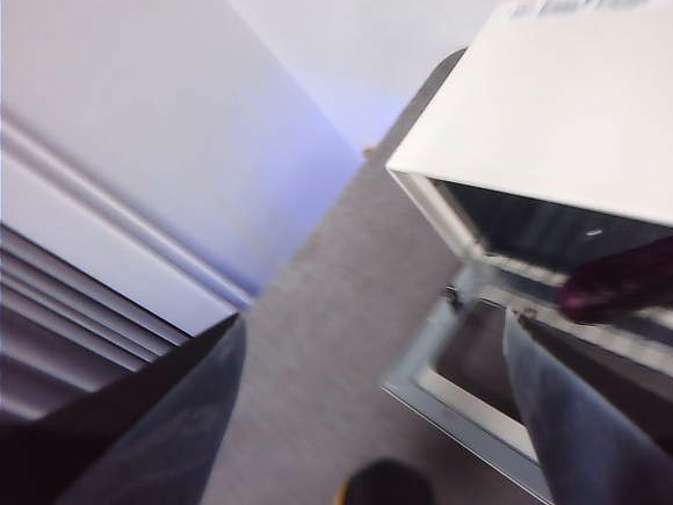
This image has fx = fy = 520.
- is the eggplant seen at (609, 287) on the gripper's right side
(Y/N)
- Y
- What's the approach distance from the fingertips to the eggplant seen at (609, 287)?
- approximately 20.7 centimetres
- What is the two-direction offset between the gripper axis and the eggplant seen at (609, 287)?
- right by 15.9 centimetres and down by 9.9 centimetres
